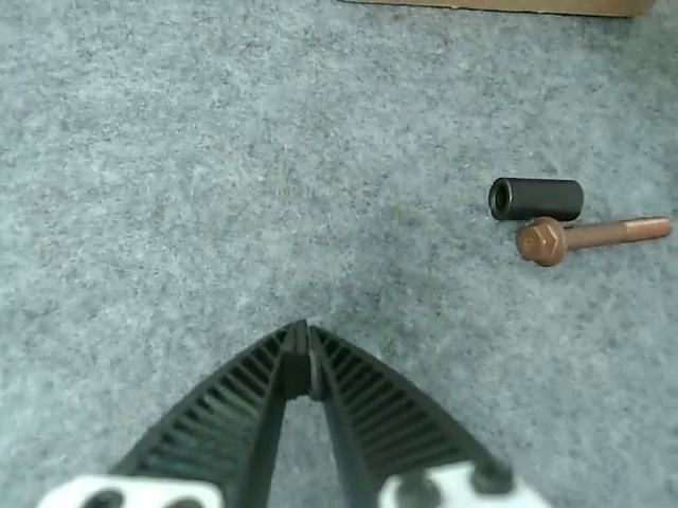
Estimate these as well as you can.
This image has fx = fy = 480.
[request] How wide should I open the fingers to get around the loose black sleeve?
[reply] Side to side, the width of the loose black sleeve is about 16 mm.
[request] Estimate the true distance between the loose black sleeve seen at (535, 200) and the copper bolt seen at (590, 234).
[reply] From the loose black sleeve to the copper bolt it is 28 mm.
